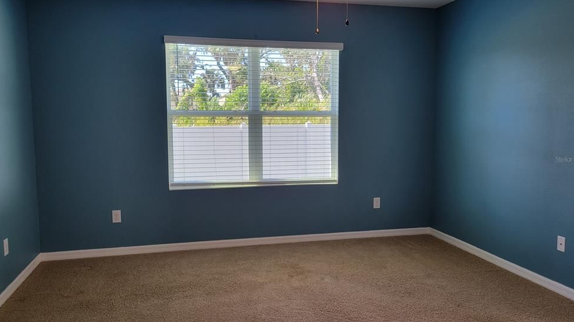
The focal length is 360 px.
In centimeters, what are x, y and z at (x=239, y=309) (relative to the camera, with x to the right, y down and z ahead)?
(-31, 97, 237)

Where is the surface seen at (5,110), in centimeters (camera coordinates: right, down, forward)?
(-205, -36, 260)

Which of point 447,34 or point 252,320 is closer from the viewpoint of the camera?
point 252,320

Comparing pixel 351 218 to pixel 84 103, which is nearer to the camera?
pixel 84 103

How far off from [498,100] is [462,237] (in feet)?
4.39

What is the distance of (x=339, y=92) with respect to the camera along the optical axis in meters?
3.65

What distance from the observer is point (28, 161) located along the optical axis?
2992mm

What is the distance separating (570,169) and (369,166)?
1.68 metres

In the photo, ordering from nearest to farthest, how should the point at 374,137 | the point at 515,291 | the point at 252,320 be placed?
the point at 252,320
the point at 515,291
the point at 374,137

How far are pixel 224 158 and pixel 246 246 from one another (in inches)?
35.0

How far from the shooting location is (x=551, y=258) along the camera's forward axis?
2.69m

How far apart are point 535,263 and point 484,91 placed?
147 centimetres

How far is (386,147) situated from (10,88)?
3.35 metres

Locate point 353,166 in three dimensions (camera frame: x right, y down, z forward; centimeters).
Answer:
(69, 5, 377)

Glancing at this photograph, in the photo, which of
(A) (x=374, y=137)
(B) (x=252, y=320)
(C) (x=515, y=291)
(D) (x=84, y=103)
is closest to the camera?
(B) (x=252, y=320)

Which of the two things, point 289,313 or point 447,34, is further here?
point 447,34

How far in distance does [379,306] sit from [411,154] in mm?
1938

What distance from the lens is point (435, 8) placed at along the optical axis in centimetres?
379

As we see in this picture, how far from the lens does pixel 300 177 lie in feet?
12.1

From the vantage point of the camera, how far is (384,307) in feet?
7.91

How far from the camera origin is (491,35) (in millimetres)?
3136

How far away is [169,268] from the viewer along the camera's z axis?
119 inches

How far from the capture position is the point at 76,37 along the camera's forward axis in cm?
310
